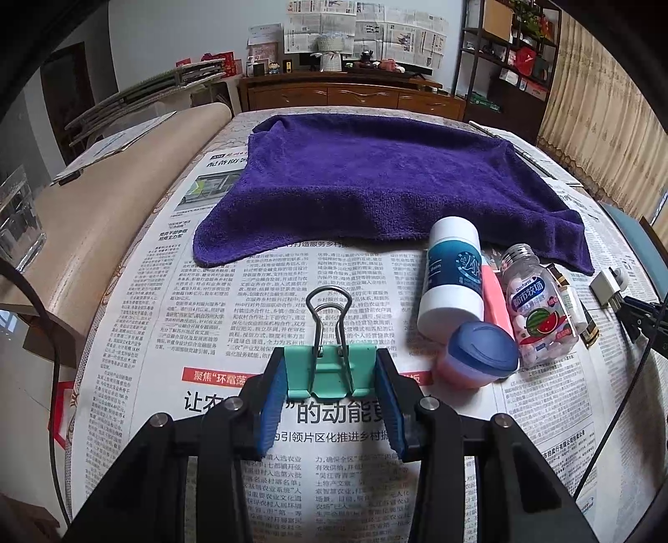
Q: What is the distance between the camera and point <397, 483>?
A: about 3.6 inches
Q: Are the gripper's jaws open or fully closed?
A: Open, around the clip
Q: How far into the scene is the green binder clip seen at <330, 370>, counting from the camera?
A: about 4.3 inches
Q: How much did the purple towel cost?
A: Can't tell from the photo
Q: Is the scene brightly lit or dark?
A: Brightly lit
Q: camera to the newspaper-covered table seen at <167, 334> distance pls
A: about 5.3 inches
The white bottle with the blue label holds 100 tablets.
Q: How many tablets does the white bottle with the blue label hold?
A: 100 tablets
